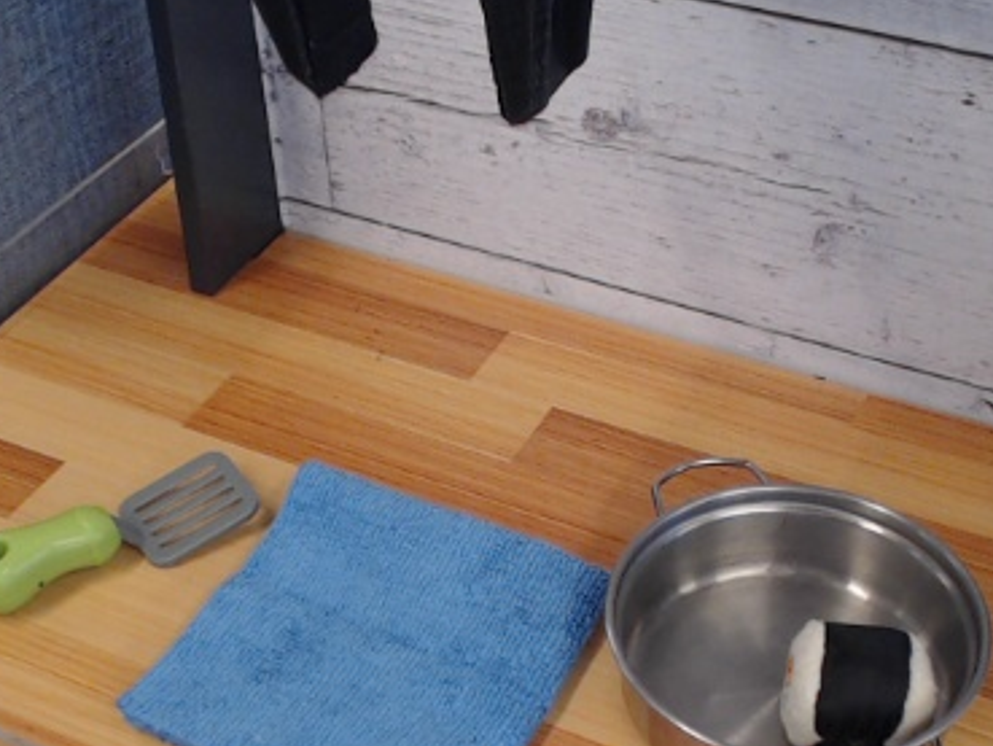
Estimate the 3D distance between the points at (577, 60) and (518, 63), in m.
0.025
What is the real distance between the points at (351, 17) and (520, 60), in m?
0.061
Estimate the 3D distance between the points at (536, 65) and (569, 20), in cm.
2.2
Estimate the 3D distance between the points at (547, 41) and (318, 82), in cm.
6.5
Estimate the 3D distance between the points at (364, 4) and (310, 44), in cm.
2.3
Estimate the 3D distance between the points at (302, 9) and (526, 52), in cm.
5.9
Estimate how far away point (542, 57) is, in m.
0.349
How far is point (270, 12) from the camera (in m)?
0.374
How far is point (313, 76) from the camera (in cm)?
38.3
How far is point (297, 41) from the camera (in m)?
0.377
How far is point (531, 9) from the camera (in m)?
0.339
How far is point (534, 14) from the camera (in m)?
0.340
